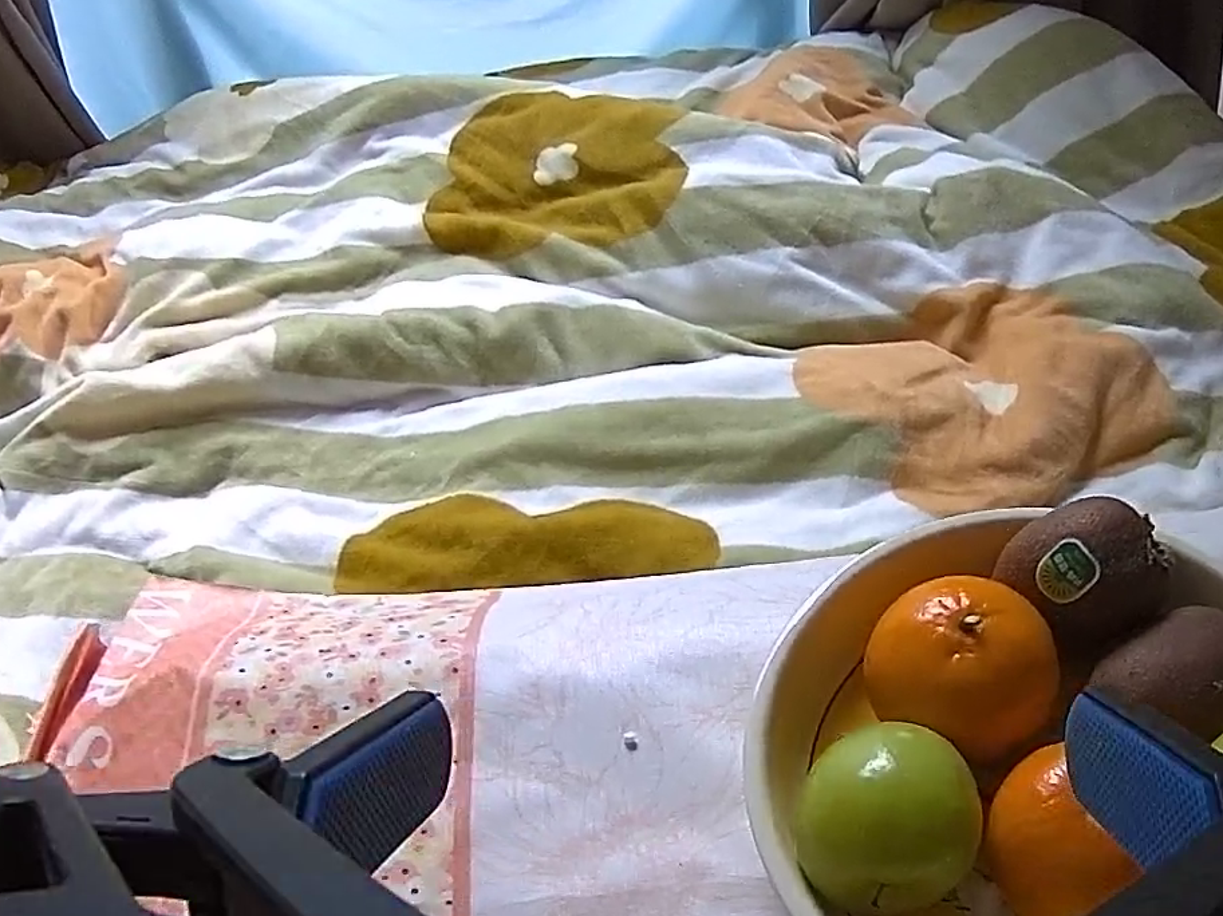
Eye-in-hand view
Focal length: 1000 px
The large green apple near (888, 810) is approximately 0.05 m in width.
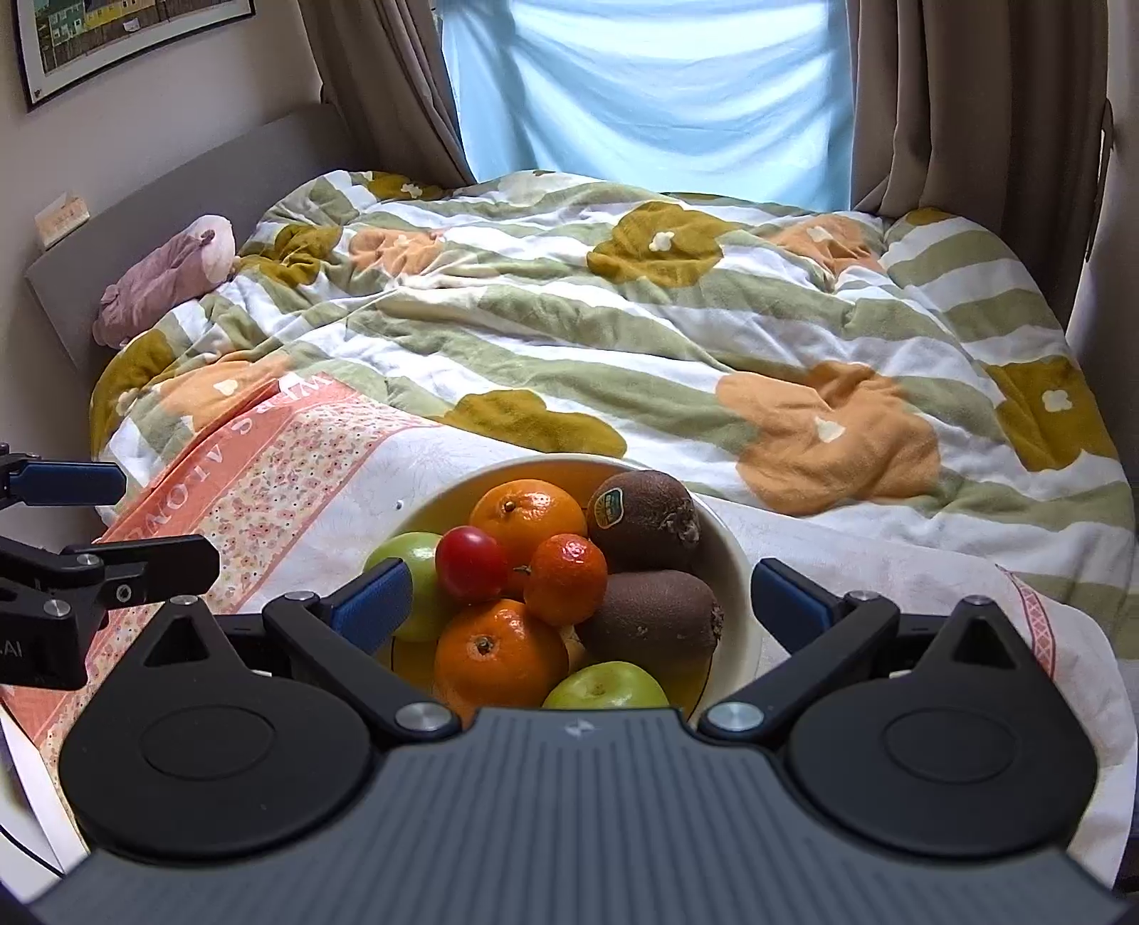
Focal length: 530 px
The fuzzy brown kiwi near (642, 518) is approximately 0.05 m in width.
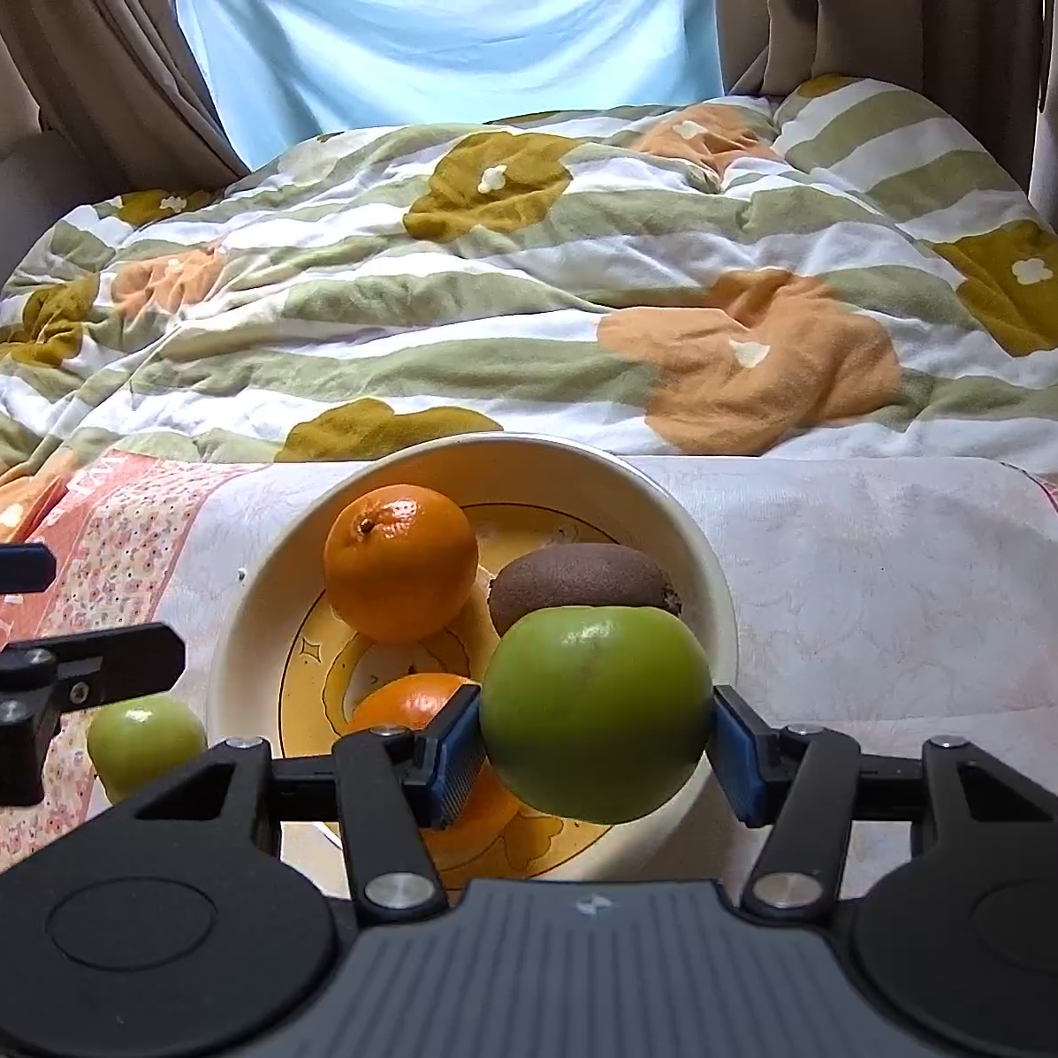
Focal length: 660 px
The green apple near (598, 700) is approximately 0.04 m in width.
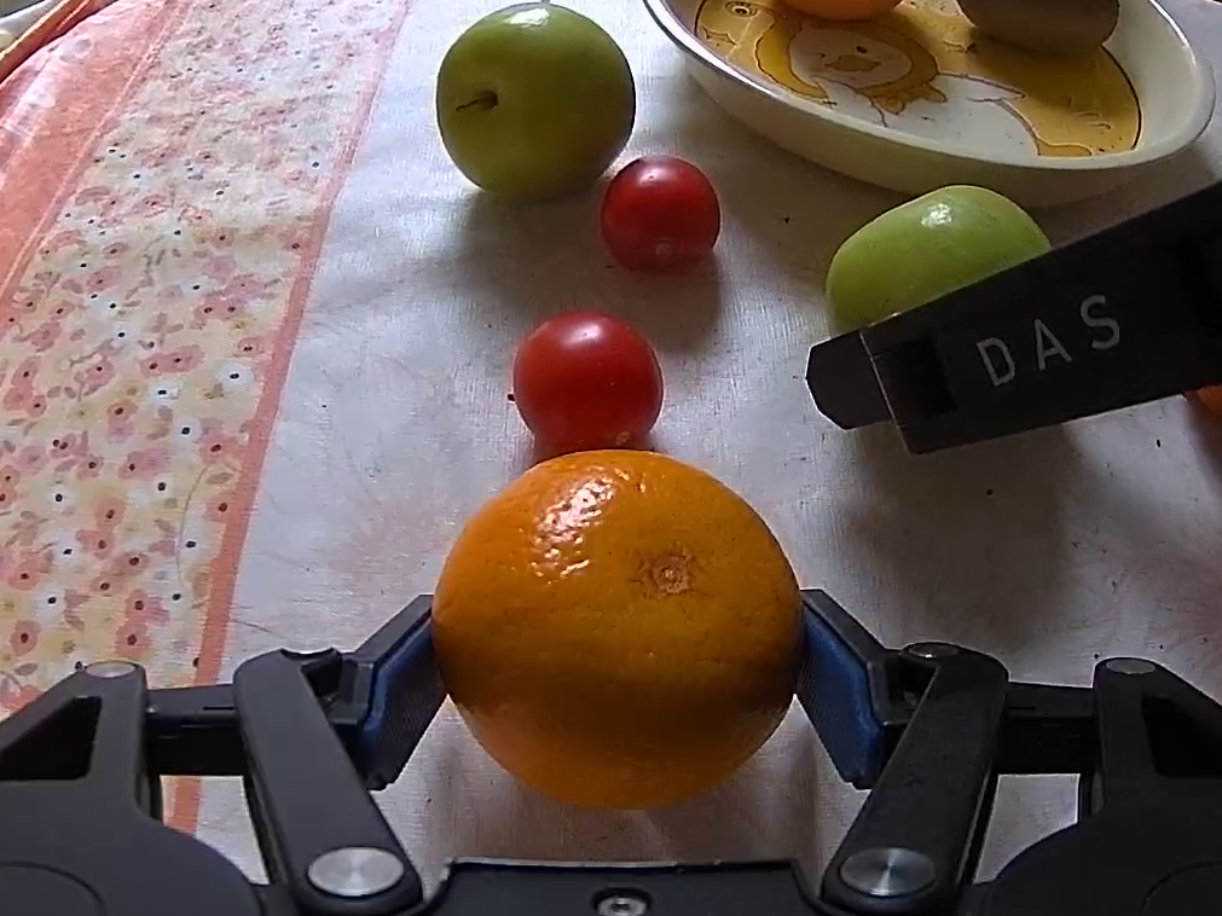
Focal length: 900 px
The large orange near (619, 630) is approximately 0.05 m in width.
